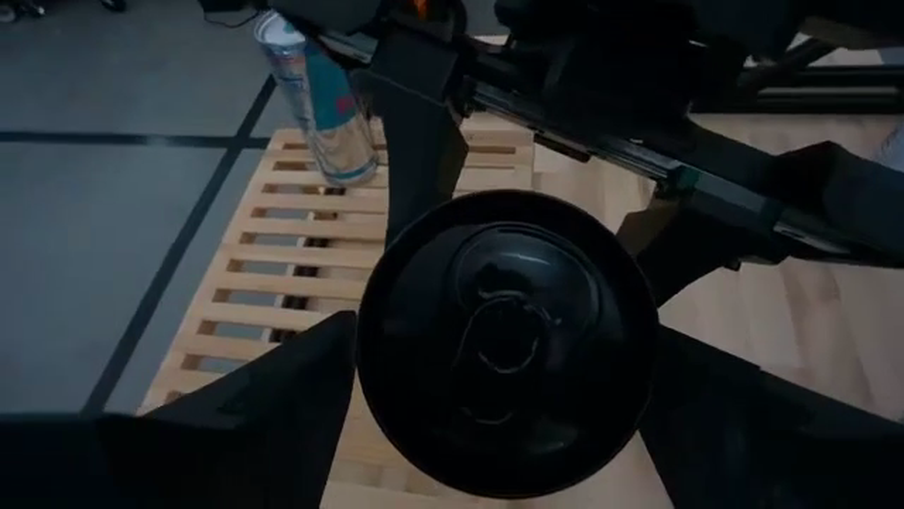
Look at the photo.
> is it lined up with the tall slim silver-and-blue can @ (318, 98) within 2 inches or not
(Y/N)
N
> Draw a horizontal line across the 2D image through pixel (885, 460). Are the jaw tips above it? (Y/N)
Y
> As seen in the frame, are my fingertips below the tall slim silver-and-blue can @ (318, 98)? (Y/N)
Y
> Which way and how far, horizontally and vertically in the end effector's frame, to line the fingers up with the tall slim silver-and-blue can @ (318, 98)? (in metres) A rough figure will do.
left 0.11 metres, up 0.05 metres
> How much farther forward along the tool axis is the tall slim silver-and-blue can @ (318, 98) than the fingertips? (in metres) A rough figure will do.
0.24 metres
